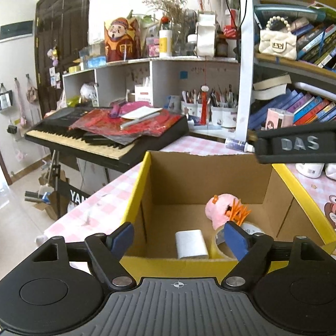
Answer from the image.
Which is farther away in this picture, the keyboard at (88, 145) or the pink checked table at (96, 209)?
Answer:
keyboard
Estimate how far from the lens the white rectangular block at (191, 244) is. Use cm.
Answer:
26.3
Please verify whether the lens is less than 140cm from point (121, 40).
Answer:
yep
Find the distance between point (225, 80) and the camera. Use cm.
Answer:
83.1
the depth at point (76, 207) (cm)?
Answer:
37.9
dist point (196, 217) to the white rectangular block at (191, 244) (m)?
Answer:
0.093
